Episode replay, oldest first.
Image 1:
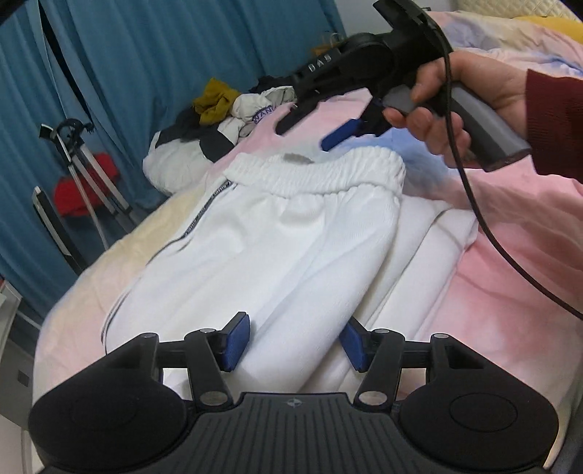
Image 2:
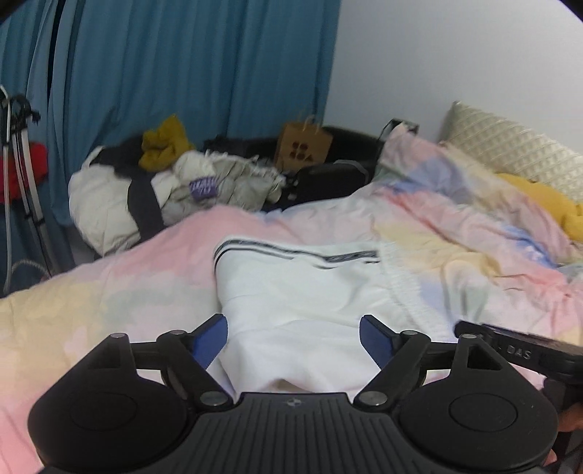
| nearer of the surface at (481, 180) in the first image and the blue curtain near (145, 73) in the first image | The surface at (481, 180) in the first image. |
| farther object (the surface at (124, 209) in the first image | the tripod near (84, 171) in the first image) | The surface at (124, 209) in the first image. |
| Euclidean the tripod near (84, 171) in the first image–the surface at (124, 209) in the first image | 28.4 centimeters. |
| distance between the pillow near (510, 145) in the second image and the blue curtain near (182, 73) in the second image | 168.6 centimeters. |
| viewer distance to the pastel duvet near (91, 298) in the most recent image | 37.5 centimeters. |
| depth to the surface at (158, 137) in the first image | 115.3 centimeters. |
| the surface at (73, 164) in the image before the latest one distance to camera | 89.1 centimeters. |
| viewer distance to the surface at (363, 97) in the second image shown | 159.9 centimeters. |
